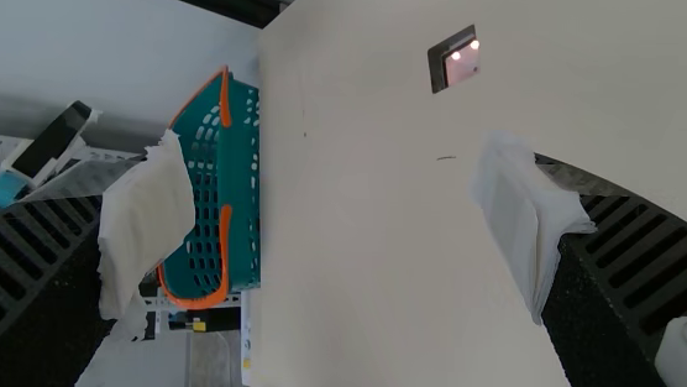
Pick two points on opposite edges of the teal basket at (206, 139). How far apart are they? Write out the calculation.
Real size ≈ 39.2 cm
Edges: (209, 80), (209, 306)
Apparent size = 306 − 80 = 226 px
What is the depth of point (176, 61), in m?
0.993
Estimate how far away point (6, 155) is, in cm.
108.0
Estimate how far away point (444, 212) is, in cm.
47.4
